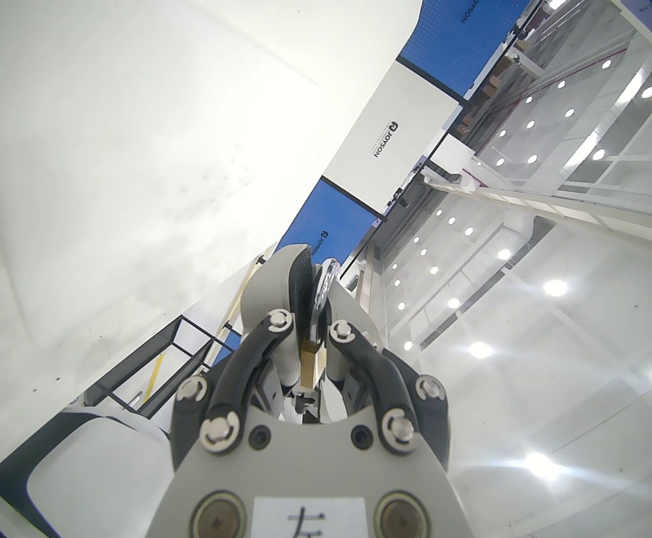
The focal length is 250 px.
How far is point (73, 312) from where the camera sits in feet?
0.519

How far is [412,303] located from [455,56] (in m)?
9.063

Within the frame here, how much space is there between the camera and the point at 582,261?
20.123 feet

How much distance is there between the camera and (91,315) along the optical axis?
178mm

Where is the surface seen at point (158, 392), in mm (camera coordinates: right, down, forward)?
(-1116, 857, 1661)

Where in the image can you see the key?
(323, 287)

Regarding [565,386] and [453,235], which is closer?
[565,386]

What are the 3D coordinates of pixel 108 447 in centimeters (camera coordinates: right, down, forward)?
(-33.1, 28.0, 35.6)

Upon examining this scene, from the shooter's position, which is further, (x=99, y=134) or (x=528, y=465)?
(x=528, y=465)

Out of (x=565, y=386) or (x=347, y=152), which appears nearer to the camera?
(x=347, y=152)

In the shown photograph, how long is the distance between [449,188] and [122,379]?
12866 mm

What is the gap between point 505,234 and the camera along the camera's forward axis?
8781 millimetres

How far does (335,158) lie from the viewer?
298.4cm

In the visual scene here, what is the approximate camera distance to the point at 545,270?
23.050 feet

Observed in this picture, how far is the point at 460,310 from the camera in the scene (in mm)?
8667

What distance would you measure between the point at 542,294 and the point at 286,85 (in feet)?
30.631

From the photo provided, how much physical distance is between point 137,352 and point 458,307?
9.545 metres

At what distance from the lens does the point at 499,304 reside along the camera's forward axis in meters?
7.725
